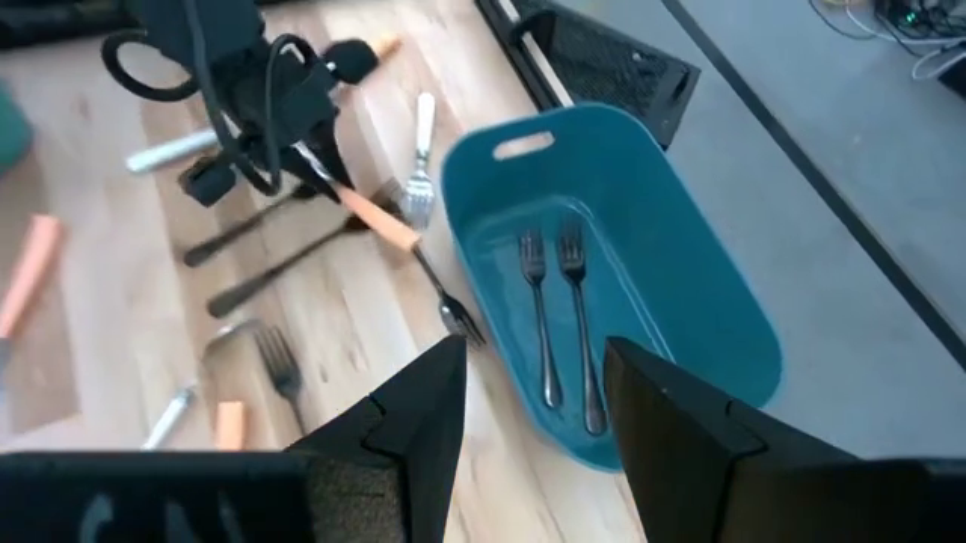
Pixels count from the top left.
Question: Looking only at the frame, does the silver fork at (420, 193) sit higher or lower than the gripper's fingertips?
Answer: higher

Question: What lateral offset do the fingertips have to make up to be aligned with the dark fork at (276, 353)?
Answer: left: 19.5 centimeters

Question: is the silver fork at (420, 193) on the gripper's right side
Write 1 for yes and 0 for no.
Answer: 0

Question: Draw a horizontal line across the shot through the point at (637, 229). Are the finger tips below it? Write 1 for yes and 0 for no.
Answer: 1

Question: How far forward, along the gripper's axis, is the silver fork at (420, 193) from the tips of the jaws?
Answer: around 40.0 centimeters

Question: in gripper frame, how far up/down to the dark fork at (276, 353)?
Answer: down: 15.7 centimeters

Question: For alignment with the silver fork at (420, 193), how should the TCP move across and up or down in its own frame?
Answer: left: 8.3 centimeters / down: 4.4 centimeters

